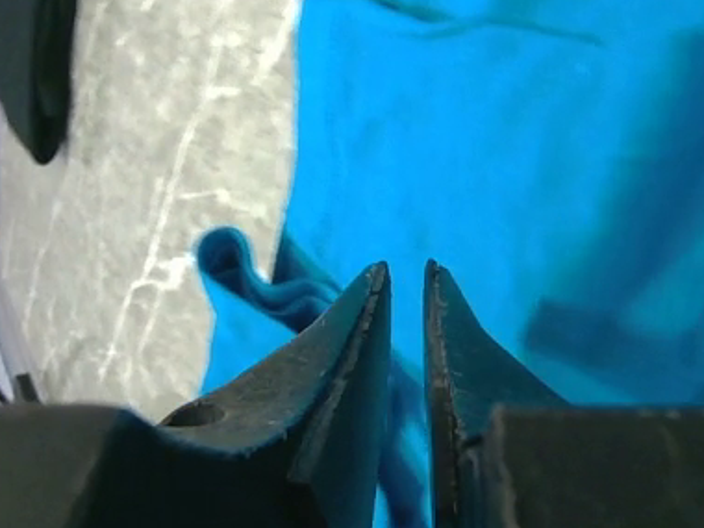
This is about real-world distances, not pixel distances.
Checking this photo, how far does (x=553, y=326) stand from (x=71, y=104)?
409mm

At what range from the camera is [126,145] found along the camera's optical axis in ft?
1.33

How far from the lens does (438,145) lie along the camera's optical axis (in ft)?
0.64

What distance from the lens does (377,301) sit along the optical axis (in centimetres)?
13.0

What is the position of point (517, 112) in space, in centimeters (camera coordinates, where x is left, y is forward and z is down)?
(-4.0, 16.9, -3.6)

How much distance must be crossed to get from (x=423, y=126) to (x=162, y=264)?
220 millimetres

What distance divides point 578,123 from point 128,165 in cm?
30.4

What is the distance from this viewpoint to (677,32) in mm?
132

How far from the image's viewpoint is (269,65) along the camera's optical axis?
0.879 feet

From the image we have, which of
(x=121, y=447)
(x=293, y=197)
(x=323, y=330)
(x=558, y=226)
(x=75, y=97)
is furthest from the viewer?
(x=75, y=97)

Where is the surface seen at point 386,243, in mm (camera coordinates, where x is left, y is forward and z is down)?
(-11, 217, -6)

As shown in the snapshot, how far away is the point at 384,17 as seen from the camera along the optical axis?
0.660ft

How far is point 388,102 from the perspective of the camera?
206mm

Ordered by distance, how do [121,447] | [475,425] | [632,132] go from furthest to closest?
1. [632,132]
2. [475,425]
3. [121,447]

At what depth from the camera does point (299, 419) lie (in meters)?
0.08

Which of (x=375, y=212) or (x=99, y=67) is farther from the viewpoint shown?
(x=99, y=67)

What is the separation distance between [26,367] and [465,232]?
0.60 m

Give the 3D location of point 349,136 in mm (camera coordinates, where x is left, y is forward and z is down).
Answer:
(1, 223, -39)

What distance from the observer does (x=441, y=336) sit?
0.10m

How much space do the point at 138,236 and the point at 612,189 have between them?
30.8cm

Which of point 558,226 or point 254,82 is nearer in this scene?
point 558,226

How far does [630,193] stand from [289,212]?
138 mm

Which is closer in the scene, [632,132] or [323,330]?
[323,330]
